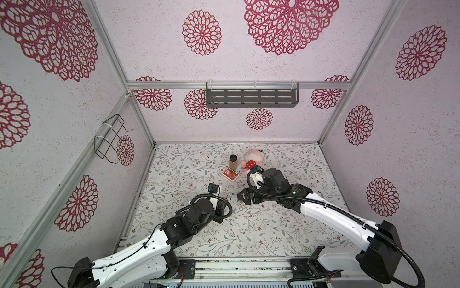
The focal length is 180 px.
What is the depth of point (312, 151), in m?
1.188
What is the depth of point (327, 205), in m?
0.503
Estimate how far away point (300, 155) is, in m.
1.174
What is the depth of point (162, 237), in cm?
51.5
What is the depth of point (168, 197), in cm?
97.8
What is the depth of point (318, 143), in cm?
125.8
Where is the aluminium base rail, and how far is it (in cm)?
(255, 271), 75.7 cm
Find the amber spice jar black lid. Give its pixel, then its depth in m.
(233, 160), 1.023 m
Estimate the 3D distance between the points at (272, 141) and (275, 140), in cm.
2.3
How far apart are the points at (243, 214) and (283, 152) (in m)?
0.514
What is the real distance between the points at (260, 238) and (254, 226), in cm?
6.0
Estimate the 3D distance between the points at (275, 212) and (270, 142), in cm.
51.6
